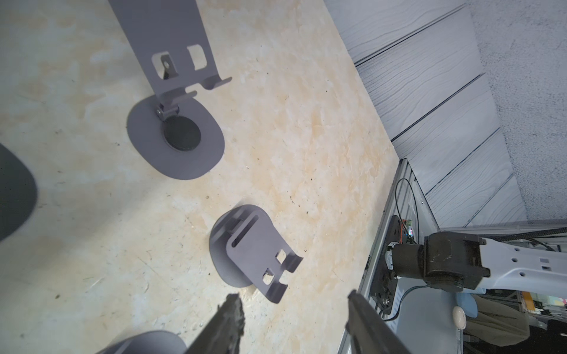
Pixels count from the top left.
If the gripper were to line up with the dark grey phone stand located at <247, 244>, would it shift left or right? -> Left.
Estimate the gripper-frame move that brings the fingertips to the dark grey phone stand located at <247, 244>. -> Left by 1.8 inches, down by 2.3 inches, forward by 4.0 inches.
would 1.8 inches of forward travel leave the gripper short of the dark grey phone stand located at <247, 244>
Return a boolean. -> True
